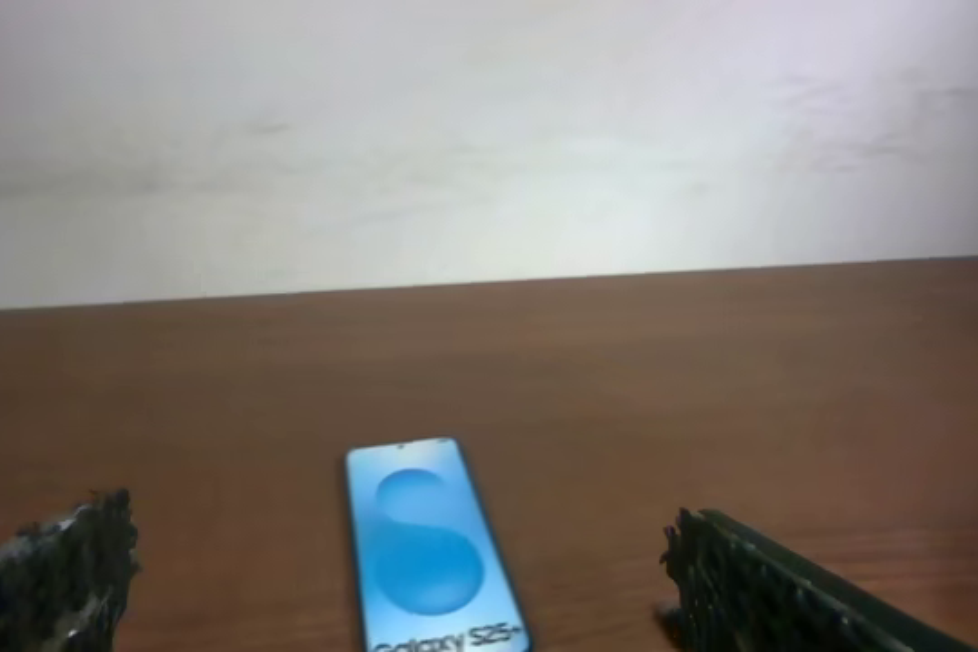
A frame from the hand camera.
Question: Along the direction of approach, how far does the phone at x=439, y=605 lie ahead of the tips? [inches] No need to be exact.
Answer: 5

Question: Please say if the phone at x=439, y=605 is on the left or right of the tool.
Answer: right

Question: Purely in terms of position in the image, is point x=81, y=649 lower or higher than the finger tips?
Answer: lower

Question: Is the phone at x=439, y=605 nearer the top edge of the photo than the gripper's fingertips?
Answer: no

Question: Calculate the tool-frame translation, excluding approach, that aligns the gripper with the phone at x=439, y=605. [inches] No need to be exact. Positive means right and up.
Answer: [1, -7]

